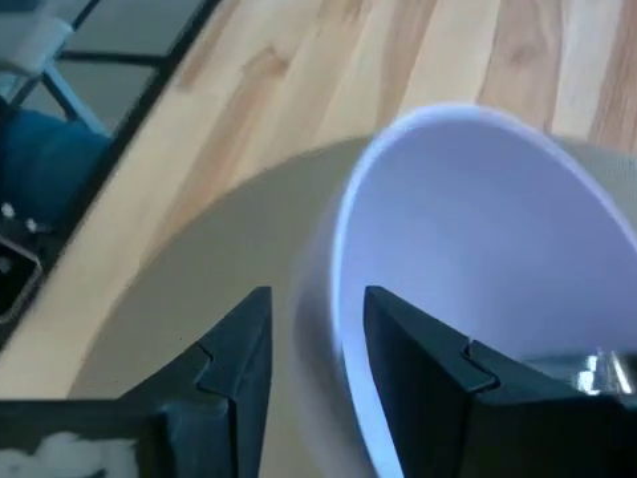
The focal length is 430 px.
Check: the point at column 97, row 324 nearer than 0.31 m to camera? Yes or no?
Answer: yes
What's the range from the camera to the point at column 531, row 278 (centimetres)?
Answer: about 17.6 cm
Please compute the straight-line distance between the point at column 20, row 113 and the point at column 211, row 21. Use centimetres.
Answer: about 38.1 cm
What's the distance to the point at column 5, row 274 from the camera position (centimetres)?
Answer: about 24.1 cm
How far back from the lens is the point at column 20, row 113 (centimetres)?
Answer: about 56.8 cm
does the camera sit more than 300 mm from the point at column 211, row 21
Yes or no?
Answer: yes
